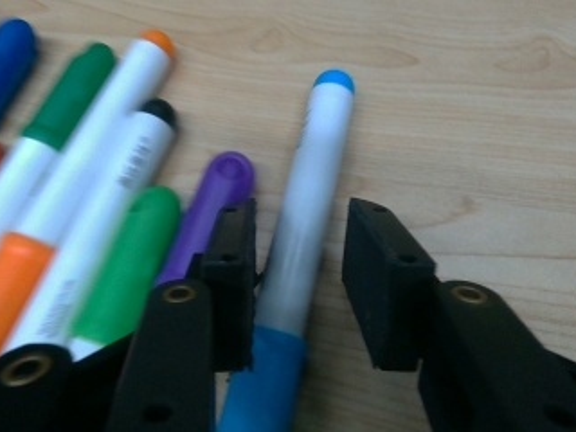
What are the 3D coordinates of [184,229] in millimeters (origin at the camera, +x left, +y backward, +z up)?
(30, -113, -4)

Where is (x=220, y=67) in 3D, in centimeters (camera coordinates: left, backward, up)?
(2.7, -15.1, 5.8)

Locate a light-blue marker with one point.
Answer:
(312, 180)

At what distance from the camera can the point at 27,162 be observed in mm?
118

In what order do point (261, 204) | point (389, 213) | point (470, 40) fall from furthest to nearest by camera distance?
point (470, 40)
point (261, 204)
point (389, 213)

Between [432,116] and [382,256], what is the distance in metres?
0.086

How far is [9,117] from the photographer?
0.467 ft

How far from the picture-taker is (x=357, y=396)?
0.342 feet

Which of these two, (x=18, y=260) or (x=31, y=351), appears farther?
(x=18, y=260)

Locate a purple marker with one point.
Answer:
[211,202]

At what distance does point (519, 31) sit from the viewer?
0.157 meters

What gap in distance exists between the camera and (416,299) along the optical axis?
73mm

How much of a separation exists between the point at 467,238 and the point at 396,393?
0.051 m

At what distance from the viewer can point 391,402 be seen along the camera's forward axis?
0.341 feet

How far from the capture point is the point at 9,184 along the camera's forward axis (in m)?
0.115

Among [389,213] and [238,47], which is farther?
[238,47]

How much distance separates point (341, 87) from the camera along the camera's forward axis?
13.5cm

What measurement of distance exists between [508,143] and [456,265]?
0.049m

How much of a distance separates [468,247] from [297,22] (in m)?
0.110
